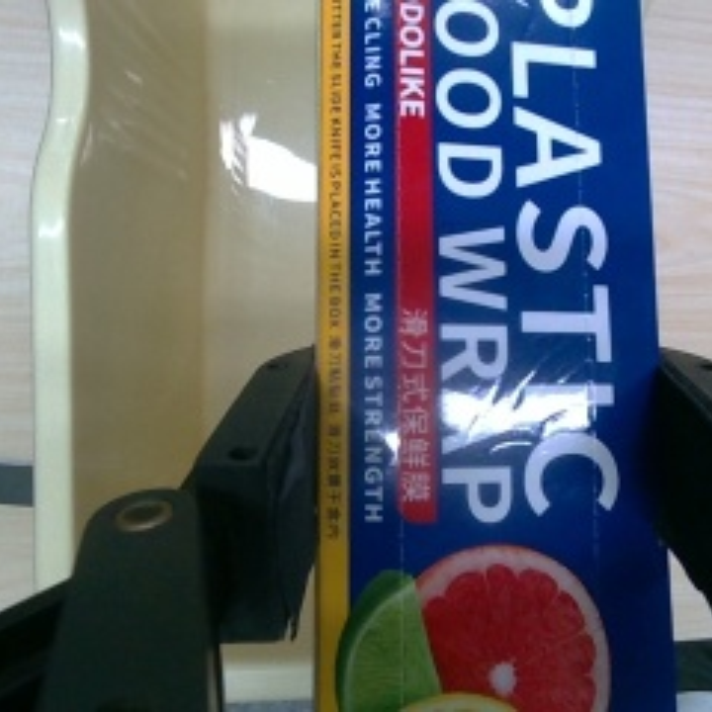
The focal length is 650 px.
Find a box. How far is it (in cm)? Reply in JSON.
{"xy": [493, 556], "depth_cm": 8.8}
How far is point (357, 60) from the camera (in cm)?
9.8
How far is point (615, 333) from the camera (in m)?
0.10
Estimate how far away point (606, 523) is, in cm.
9.2
